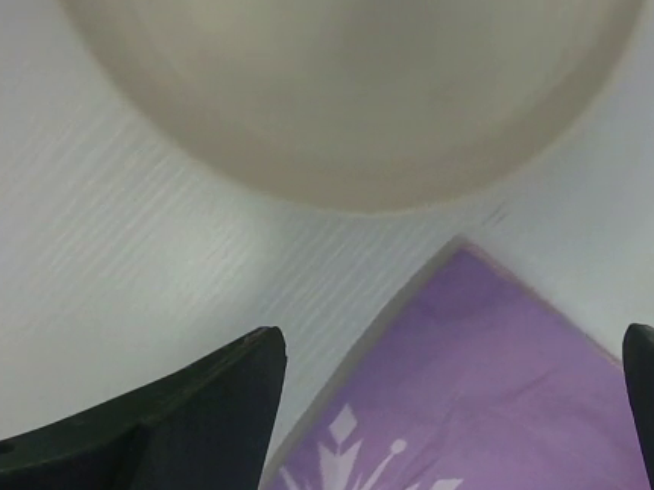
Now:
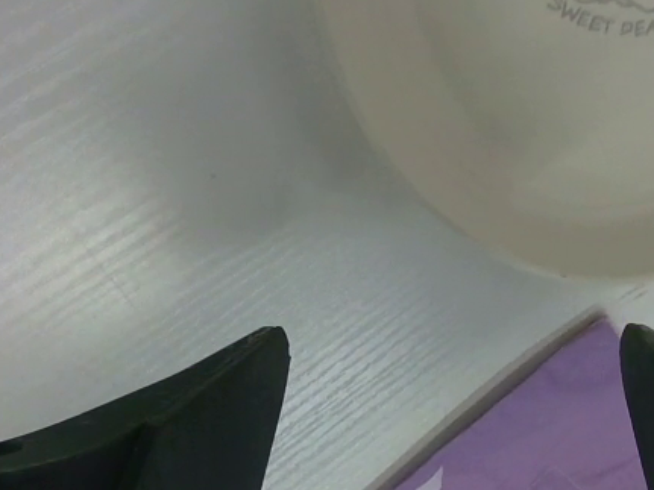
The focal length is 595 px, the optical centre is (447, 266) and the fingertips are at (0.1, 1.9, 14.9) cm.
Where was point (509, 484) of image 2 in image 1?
[422, 413]
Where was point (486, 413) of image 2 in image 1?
[374, 350]
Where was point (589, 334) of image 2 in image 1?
[454, 263]
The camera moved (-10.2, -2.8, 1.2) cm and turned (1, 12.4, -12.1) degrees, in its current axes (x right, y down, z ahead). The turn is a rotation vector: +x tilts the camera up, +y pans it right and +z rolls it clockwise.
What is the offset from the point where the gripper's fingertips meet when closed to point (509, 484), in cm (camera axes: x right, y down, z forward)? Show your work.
Match in image 1: (422, 413)
Lens distortion: small
Corrected for the turn = (422, 413) rotated by (-1, -12.4, 12.1) degrees = (257, 407)
Shift in x = 257 - 509 = -252 px
Pixels from centre = 257 - 447 = -190 px
Depth = (focal length × move right - pixels from centre × move ahead) / shift = (595 × (-10.2) - (-190) × 1.2) / (-252) = (-6069 - (-228)) / (-252) = -5841 / (-252) = 23.2 cm
Right of the camera = (x - centre x) × depth / focal length = (509 - 447) × 23.2 / 595 = 2.4 cm
Down from the camera = (y - centre y) × depth / focal length = (484 - 266) × 23.2 / 595 = 8.5 cm
Offset = (right, down, depth) - fingertips = (2.4, 8.5, 23.2) - (0.1, 1.9, 14.9) = (2.3, 6.6, 8.3) cm
Between the fingers? no
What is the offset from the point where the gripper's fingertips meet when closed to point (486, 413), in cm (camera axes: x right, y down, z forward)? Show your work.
Match in image 1: (374, 350)
Lens distortion: small
Corrected for the turn = (374, 350) rotated by (-1, -12.4, 12.1) degrees = (220, 333)
Shift in x = 220 - 486 = -266 px
Pixels from centre = 220 - 447 = -227 px
Depth = (focal length × move right - pixels from centre × move ahead) / shift = (595 × (-10.2) - (-227) × 1.2) / (-266) = (-6069 - (-272.4)) / (-266) = -5796.6 / (-266) = 21.8 cm
Right of the camera = (x - centre x) × depth / focal length = (486 - 447) × 21.8 / 595 = 1.4 cm
Down from the camera = (y - centre y) × depth / focal length = (413 - 266) × 21.8 / 595 = 5.4 cm
Offset = (right, down, depth) - fingertips = (1.4, 5.4, 21.8) - (0.1, 1.9, 14.9) = (1.3, 3.5, 6.9) cm
Between the fingers? no
